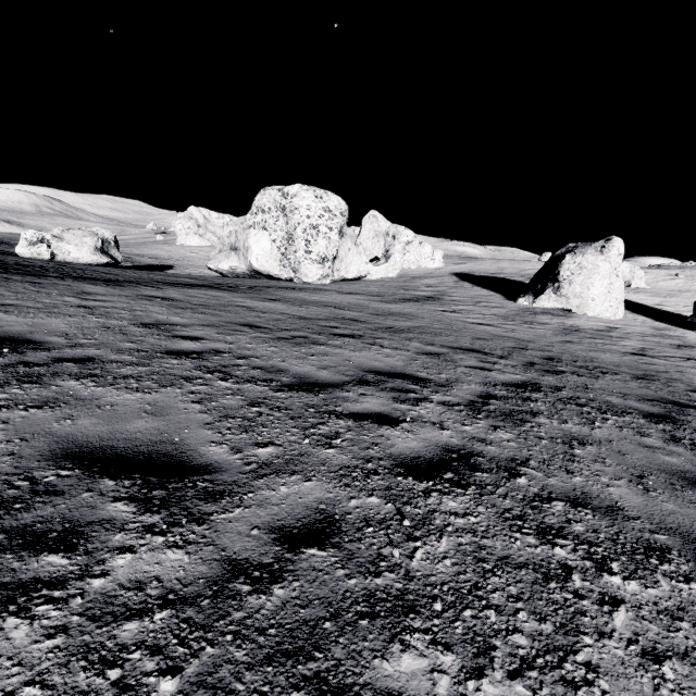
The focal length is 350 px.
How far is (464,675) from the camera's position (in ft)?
4.91

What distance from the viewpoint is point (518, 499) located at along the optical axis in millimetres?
2859

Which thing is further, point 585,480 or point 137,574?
point 585,480

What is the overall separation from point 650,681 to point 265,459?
252 cm

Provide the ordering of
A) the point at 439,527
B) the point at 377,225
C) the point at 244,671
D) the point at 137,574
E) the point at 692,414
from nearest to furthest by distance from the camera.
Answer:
the point at 244,671 → the point at 137,574 → the point at 439,527 → the point at 692,414 → the point at 377,225

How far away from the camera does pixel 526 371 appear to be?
25.4 feet

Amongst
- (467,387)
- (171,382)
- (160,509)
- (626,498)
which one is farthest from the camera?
(467,387)

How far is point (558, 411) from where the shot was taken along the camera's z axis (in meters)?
5.30

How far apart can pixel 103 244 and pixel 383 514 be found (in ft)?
103

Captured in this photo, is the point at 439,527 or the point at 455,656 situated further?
the point at 439,527

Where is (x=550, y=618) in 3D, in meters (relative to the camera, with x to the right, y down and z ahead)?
(1.07, 1.42, 1.83)

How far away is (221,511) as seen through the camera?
7.36 ft

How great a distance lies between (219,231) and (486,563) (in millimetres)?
81539

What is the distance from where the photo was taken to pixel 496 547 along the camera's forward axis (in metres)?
2.28

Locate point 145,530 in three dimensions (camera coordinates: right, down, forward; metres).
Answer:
(-1.17, 1.05, 2.01)

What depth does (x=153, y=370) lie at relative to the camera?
14.8ft

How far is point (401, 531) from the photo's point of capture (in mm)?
2305

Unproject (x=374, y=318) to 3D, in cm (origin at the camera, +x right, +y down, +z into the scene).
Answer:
(97, -109, 1273)

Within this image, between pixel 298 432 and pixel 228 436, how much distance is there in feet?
2.16

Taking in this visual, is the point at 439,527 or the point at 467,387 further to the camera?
the point at 467,387

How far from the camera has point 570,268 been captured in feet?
69.9

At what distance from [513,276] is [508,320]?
66.1 feet

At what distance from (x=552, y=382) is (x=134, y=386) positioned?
24.2 feet
